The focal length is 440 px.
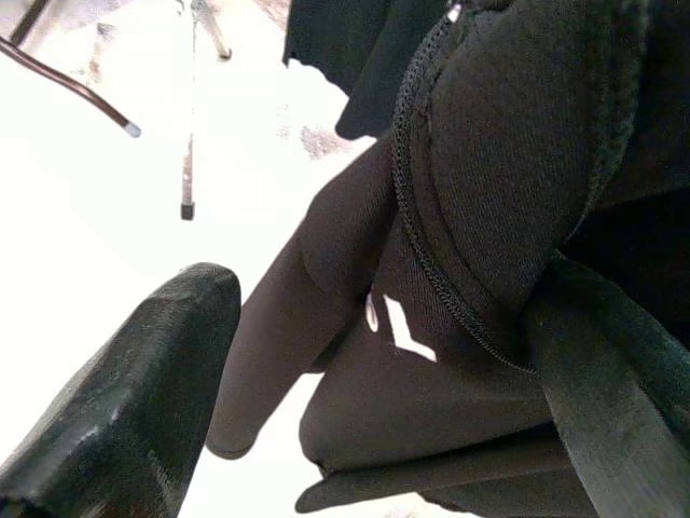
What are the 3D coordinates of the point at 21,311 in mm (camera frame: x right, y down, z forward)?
(-539, 81, 711)

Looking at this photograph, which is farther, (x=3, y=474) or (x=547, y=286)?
(x=547, y=286)

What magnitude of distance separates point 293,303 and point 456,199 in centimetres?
9.2

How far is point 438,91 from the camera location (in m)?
0.075

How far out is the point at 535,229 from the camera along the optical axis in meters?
0.075

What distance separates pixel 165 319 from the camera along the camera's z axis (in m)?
0.068

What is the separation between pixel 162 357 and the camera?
0.204ft

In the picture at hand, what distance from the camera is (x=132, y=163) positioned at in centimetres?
83.6

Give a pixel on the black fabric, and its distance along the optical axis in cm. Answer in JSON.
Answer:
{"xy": [431, 325], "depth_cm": 9.6}

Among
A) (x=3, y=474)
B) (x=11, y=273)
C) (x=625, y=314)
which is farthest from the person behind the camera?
(x=11, y=273)

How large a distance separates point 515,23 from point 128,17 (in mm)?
1129

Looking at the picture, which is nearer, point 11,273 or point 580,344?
point 580,344

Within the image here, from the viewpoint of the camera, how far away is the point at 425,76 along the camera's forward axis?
7.9 cm

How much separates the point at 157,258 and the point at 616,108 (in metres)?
0.823

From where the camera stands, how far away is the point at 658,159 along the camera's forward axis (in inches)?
2.63

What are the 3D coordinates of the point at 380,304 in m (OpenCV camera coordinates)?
(0.008, 0.011, 0.109)

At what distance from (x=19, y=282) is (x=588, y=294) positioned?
2.900 feet

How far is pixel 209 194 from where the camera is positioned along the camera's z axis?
2.776ft
